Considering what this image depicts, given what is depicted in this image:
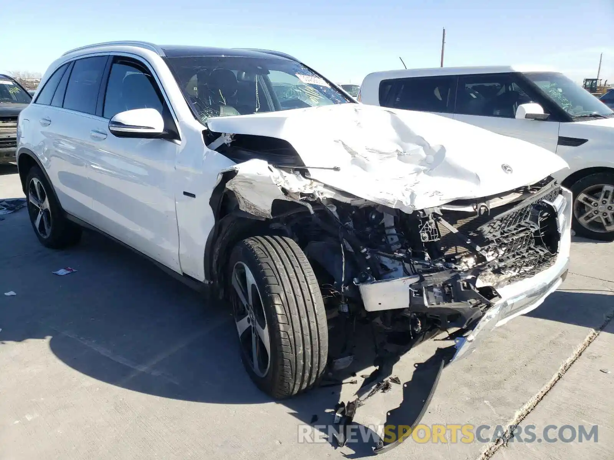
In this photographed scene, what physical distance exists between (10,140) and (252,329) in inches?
337

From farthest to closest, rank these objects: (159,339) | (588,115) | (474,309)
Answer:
(588,115), (159,339), (474,309)

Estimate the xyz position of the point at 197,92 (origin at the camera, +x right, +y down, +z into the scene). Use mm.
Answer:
(-746, -942, 3369)

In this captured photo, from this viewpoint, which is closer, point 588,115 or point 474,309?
point 474,309

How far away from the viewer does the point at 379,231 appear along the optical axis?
262cm

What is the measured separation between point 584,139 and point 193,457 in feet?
16.9

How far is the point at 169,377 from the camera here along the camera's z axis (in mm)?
2979

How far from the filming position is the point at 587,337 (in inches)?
132

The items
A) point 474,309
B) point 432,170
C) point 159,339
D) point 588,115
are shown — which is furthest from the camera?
point 588,115

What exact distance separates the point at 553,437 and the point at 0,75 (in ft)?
39.1

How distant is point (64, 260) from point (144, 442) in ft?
9.97

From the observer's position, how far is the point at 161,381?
2941mm

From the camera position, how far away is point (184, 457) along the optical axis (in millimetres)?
2352

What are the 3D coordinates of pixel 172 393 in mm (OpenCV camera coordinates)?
(-773, 940, 2826)

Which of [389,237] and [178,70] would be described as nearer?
[389,237]

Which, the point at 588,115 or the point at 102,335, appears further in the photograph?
the point at 588,115

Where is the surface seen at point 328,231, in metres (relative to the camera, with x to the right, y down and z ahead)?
(0.12, 0.01, 2.75)

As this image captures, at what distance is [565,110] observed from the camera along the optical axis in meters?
5.66

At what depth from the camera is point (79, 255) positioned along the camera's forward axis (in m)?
5.06

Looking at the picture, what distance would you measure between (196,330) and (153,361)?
44cm

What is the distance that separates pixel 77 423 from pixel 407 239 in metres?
1.98

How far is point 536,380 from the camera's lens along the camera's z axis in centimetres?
289

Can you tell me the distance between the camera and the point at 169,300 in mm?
3992
